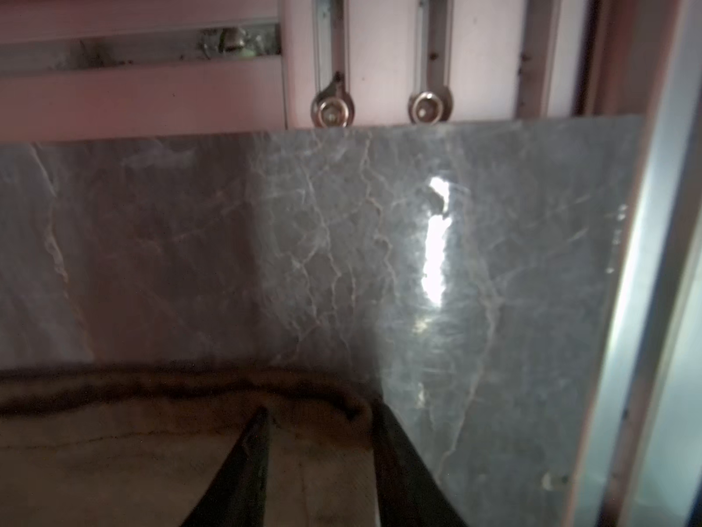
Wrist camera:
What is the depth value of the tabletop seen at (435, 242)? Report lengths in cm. 8.4 centimetres.
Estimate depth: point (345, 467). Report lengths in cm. 9.6 centimetres.
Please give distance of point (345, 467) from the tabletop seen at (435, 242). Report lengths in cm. 7.1 centimetres.
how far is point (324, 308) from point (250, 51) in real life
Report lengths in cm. 7.4 centimetres.
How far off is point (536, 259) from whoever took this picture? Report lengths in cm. 8.8 centimetres.
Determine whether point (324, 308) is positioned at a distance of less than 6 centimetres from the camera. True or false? False.
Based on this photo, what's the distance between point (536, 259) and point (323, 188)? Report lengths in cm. 6.1 centimetres.
